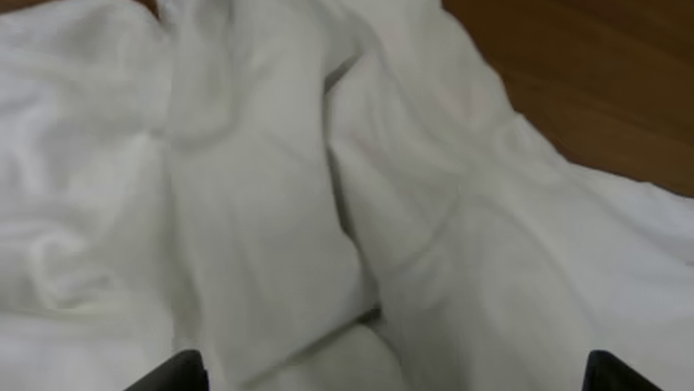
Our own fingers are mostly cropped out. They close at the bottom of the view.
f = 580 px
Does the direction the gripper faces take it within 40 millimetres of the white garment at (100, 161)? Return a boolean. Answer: False
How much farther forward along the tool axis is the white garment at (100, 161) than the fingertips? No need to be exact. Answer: ~6 centimetres.
